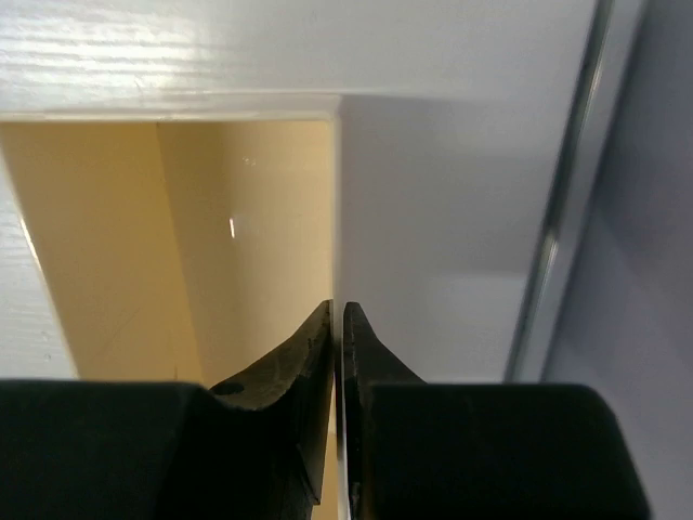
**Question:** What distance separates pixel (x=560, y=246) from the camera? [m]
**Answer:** Roughly 0.180m.

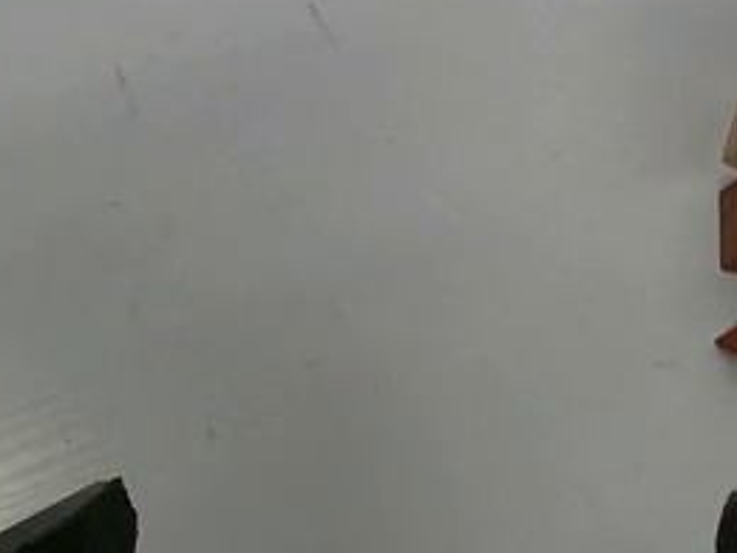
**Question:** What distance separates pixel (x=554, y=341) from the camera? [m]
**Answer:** Roughly 0.340m.

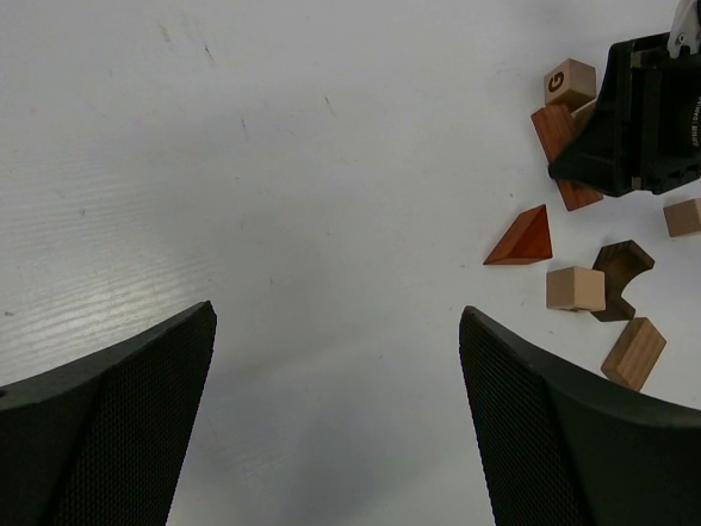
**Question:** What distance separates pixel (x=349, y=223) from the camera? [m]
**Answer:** Roughly 0.320m.

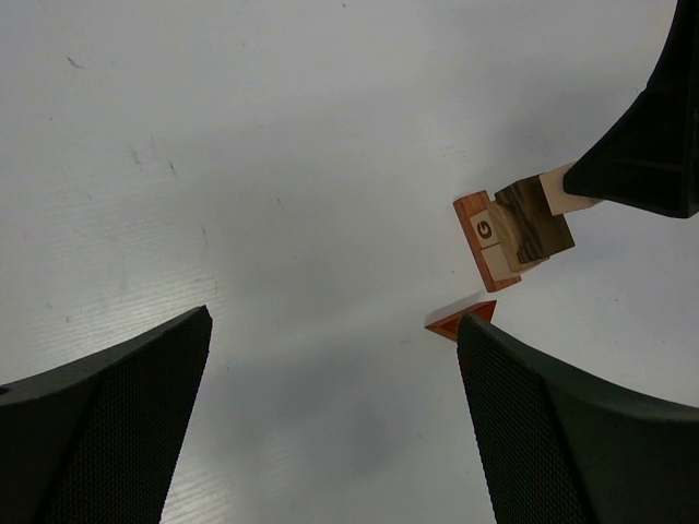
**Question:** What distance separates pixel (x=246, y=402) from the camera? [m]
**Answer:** Roughly 0.316m.

